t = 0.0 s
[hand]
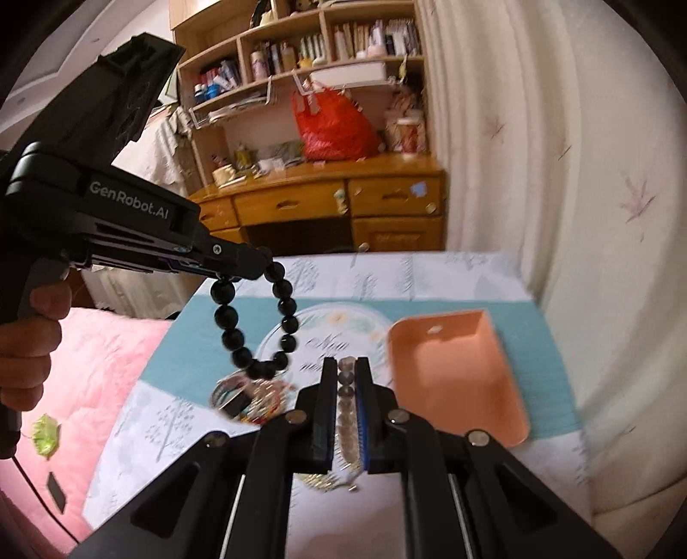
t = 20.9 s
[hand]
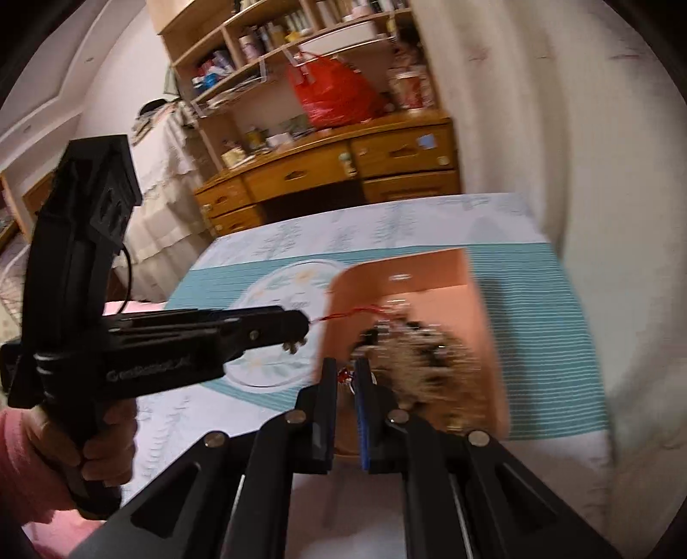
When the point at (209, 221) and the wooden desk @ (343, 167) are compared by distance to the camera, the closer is the wooden desk @ (343, 167).
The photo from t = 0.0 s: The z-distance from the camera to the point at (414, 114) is 97 centimetres.
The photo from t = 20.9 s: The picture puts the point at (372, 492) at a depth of 15 centimetres.
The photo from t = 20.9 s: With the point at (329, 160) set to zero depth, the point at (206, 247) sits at 45 centimetres.
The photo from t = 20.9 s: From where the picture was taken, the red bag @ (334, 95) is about 76 centimetres away.
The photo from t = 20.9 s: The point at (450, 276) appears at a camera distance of 25 centimetres.
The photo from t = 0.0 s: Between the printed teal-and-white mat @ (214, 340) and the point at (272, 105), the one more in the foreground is the printed teal-and-white mat @ (214, 340).
